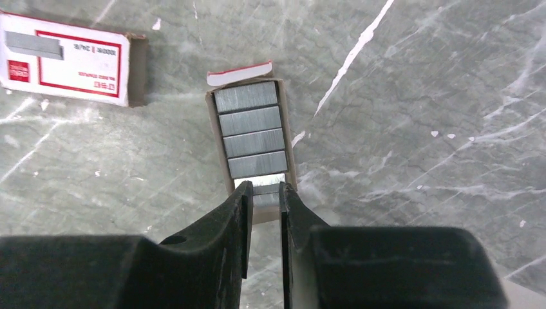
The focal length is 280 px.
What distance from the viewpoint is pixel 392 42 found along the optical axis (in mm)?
157

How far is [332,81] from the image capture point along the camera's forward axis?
0.162 meters

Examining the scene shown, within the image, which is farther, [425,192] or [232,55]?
[425,192]

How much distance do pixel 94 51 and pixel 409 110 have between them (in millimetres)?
176

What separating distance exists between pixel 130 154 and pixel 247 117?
3.05 inches

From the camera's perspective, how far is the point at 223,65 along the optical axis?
158mm

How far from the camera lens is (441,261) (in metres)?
0.032

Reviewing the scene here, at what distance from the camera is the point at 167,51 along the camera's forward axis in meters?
0.156

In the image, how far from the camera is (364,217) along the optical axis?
185 mm

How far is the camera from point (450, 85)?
6.43 inches

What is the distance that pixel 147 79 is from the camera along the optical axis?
0.160 metres

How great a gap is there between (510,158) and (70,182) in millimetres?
280

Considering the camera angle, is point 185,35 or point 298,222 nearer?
point 298,222

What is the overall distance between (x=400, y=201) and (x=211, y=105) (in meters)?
0.134

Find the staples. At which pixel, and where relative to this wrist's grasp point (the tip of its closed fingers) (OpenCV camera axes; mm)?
(253, 132), offset (-9, -31, 12)

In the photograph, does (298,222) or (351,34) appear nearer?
(298,222)

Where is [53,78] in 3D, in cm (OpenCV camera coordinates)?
(-11.7, -3.9, 14.4)

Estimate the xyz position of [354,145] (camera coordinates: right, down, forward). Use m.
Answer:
(0.047, -0.005, 0.172)

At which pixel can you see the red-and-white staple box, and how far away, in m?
(65,58), 0.141 m
